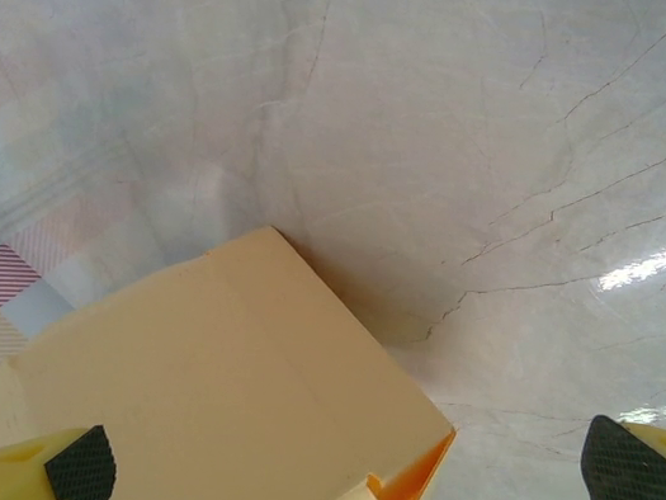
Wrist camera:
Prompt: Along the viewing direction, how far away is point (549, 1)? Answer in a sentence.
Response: That's 5.1 inches.

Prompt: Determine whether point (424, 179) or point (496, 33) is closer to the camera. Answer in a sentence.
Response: Point (496, 33) is nearer the lens.

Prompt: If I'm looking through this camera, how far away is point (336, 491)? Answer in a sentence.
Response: The camera is 7.4 inches from point (336, 491).

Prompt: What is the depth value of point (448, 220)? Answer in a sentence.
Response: I'd estimate 7.9 inches.

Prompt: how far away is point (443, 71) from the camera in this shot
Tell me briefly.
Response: 6.3 inches or so.

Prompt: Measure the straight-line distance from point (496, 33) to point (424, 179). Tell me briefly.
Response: Somewhere around 2.5 inches.

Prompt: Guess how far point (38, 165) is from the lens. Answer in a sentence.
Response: Its depth is about 18.0 inches.

